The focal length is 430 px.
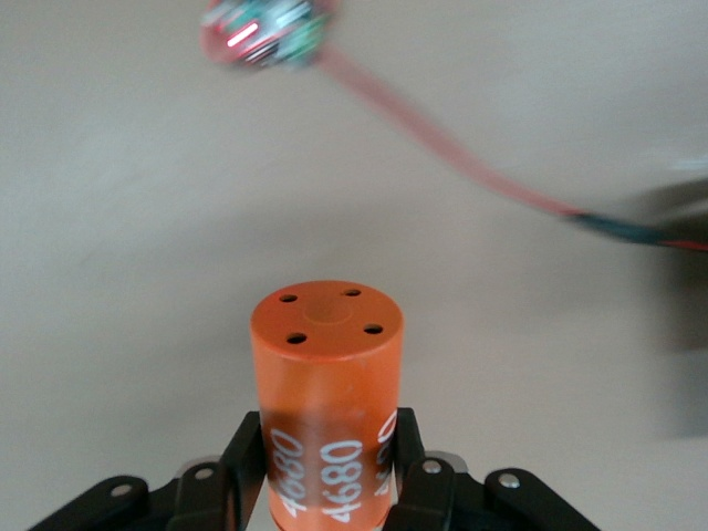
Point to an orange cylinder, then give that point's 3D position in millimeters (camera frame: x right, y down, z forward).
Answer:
(326, 399), at (-8, 33, 110)

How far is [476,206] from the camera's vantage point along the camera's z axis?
0.920 ft

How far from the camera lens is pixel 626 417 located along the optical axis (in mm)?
311

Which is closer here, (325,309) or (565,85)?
(325,309)

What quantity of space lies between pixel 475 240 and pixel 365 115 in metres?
0.109

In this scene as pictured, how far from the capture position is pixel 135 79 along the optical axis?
28.3 centimetres

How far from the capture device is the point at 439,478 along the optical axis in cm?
11.1

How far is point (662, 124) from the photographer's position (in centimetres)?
25.1

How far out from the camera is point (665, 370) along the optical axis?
0.297 m

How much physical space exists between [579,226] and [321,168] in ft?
0.564

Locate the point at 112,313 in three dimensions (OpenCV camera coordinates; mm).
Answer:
(-198, 35, 343)

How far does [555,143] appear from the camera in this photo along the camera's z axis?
262mm

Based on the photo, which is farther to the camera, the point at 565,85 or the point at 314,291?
the point at 565,85

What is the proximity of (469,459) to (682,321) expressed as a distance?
0.598 feet

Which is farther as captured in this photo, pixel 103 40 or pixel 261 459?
pixel 103 40

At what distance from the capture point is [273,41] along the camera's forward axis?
0.254 metres

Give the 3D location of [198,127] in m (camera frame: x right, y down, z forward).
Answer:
(-0.107, -0.096, 0.288)

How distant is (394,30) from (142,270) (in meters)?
0.247
